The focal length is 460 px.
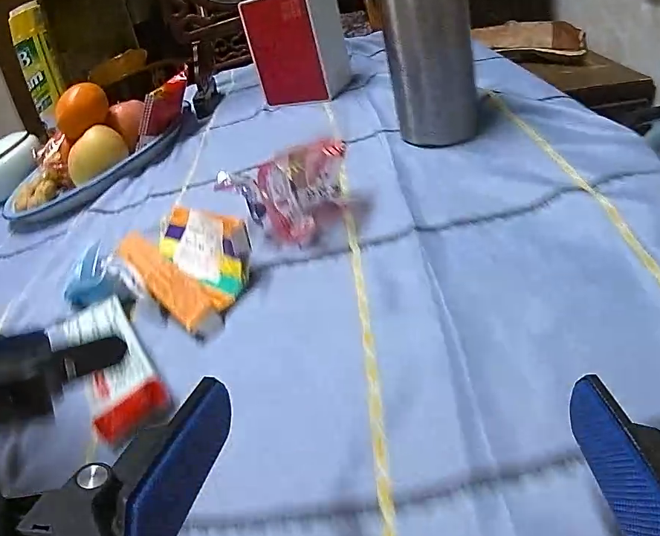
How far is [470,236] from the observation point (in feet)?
0.864

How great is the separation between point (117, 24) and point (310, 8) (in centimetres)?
313.0

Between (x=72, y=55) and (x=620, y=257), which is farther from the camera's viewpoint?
(x=72, y=55)

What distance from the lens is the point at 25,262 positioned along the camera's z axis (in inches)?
16.56

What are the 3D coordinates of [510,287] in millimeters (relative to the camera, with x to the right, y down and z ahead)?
(92, 10, 223)

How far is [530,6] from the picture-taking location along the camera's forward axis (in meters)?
1.460

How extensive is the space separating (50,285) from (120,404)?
0.217 meters

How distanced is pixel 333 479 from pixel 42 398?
0.380 ft

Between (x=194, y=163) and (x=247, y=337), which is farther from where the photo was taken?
(x=194, y=163)

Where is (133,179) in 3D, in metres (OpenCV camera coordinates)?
(-0.232, -0.100, 0.493)

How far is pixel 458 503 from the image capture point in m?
0.148

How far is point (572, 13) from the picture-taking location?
4.355 ft

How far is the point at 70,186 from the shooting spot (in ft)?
1.818

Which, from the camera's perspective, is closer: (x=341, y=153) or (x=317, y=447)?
(x=317, y=447)

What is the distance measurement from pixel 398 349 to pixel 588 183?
17.0 cm

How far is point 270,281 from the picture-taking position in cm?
28.1

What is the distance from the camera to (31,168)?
0.653m
